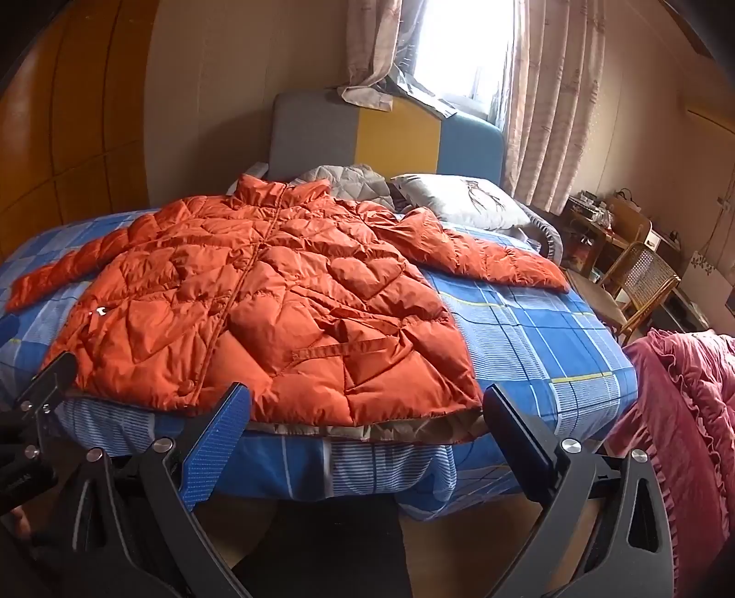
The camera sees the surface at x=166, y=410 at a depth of 174 mm.
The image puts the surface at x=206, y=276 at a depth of 308 mm.
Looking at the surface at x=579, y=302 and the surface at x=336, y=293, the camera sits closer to the surface at x=336, y=293.
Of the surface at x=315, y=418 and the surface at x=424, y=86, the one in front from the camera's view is the surface at x=315, y=418.
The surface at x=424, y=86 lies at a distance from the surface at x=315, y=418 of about 1500 mm.
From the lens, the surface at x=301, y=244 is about 400 mm away.
